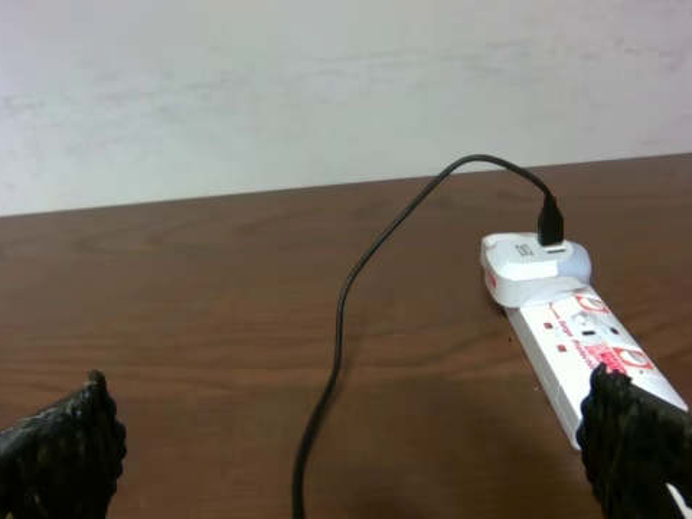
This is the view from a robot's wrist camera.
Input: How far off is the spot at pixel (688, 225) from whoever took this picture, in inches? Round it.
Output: That's 18 in.
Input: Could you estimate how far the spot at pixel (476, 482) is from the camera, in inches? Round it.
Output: Roughly 10 in.
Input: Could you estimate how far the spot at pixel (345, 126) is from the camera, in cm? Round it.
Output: That's 58 cm.
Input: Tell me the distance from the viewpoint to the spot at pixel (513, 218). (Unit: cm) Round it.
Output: It's about 50 cm away.
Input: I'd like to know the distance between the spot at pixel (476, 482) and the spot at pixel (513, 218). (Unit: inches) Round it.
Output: About 12 in apart.
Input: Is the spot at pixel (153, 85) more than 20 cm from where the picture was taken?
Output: Yes
